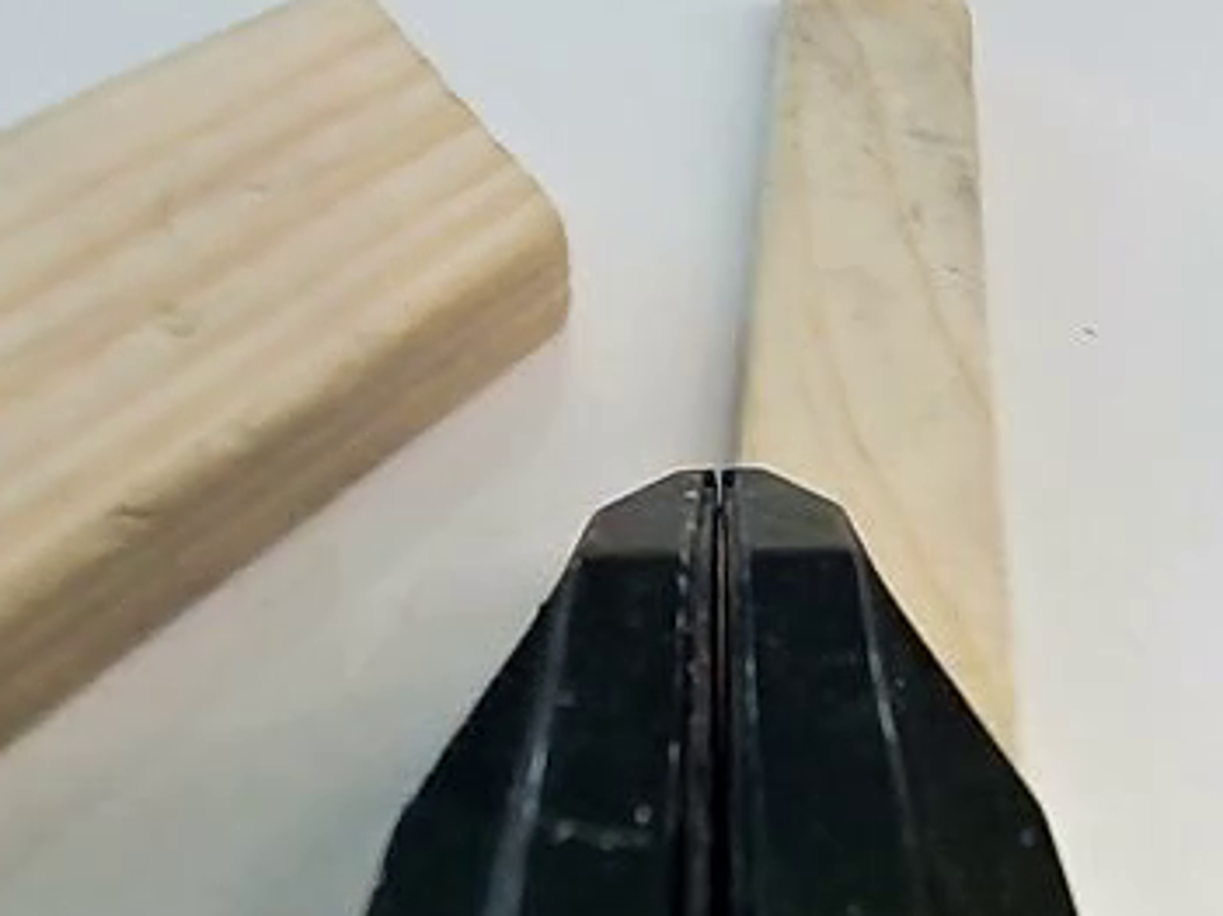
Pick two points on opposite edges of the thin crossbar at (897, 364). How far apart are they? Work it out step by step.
True size ~ 3.2 cm
Opposite edges: (745, 375), (992, 358)
Apparent size = sqrt((992 - 745)**2 + (375 - 358)**2) = 248 px
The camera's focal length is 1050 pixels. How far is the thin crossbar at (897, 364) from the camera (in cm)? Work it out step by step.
Depth = focal length * true size / apparent size = 1050 * 3.2 / 248 = 13.5 cm
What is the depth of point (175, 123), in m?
0.122
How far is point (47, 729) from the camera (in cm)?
10.6
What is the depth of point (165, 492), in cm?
10.2
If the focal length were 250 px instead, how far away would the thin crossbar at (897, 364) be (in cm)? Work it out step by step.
Depth = focal length * true size / apparent size = 250 * 3.2 / 248 = 3.2 cm
